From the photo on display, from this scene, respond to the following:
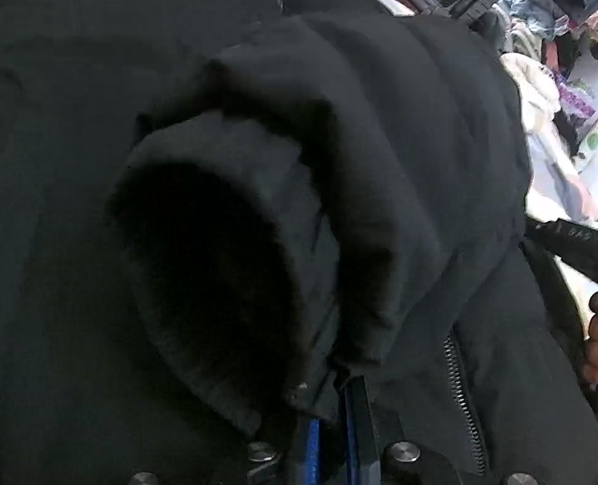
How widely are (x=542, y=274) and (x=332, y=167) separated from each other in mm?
341

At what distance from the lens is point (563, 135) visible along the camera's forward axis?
1.668 meters

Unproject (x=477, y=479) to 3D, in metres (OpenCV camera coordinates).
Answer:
(0.038, 0.051, 0.064)

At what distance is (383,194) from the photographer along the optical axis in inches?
3.60

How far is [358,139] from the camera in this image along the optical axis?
89 mm

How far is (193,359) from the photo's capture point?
114 mm

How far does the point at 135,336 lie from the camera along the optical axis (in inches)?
4.78

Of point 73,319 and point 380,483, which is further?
point 73,319

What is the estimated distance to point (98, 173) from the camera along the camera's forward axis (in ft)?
0.479

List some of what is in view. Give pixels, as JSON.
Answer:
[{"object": "sleeve", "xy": [229, 266]}]

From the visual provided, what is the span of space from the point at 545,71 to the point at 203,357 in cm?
225.5

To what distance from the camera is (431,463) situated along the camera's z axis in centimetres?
6.8

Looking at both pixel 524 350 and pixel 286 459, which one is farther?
pixel 524 350

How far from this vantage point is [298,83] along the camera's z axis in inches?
3.42

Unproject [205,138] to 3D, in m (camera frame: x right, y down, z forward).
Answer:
(-0.022, -0.025, 0.087)

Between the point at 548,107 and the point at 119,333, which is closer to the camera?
the point at 119,333

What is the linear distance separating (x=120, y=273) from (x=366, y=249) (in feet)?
0.295
